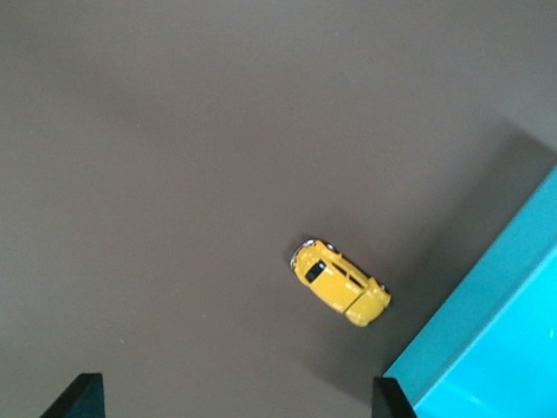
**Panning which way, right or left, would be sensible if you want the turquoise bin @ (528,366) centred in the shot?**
right

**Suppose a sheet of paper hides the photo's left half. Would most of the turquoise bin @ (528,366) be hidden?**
no

